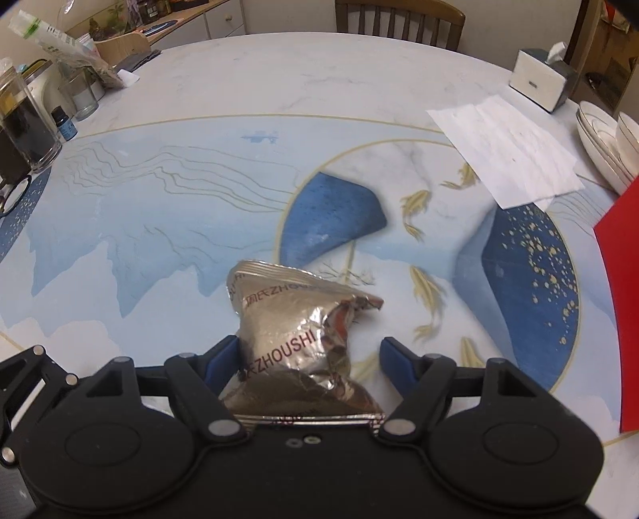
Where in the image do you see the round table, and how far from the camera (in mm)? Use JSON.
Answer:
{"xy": [159, 199], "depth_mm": 230}

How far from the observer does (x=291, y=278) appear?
0.148 m

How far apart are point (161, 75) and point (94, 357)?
459 millimetres

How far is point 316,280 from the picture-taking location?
0.148 m

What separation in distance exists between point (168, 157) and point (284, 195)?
0.139 m

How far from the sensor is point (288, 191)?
0.739ft

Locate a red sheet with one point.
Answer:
(623, 300)

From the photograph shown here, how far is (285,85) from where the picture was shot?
30.9 cm

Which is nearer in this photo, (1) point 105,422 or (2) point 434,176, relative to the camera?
(1) point 105,422

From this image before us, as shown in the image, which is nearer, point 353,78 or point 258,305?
point 258,305

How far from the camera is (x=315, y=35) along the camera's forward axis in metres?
0.404

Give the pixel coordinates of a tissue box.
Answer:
(539, 80)

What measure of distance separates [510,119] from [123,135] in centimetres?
48.9

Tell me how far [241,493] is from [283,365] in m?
0.078

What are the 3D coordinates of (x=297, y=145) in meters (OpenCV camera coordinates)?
(-0.015, -0.115, 0.251)

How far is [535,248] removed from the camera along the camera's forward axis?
0.194 metres

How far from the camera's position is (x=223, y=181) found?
0.234 metres

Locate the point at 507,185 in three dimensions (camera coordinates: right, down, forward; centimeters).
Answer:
(17.8, -8.1, 22.4)

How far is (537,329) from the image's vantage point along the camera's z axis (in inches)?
6.47

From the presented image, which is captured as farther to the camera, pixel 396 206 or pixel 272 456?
pixel 396 206
